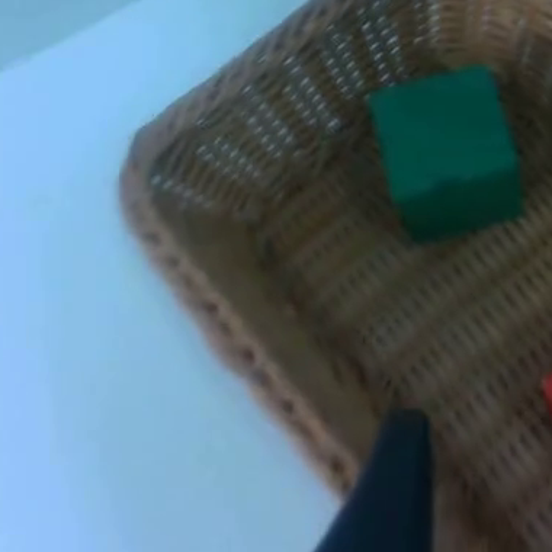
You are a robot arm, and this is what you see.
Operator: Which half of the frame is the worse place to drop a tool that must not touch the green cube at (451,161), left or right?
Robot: right
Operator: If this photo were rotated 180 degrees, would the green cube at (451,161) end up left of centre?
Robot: yes
